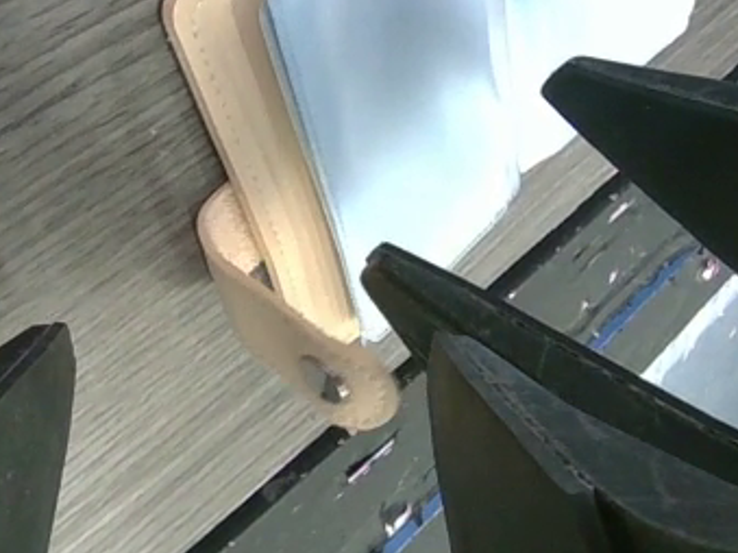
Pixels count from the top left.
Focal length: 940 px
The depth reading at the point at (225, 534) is two hundred thirty millimetres.
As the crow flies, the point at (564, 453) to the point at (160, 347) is one hundred five millimetres.
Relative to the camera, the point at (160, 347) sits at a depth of one hundred eighty-one millimetres.
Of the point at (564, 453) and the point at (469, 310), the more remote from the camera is the point at (469, 310).
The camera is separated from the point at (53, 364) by one hundred thirty-two millimetres.
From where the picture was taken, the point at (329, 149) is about one hundred eighty-two millimetres away.
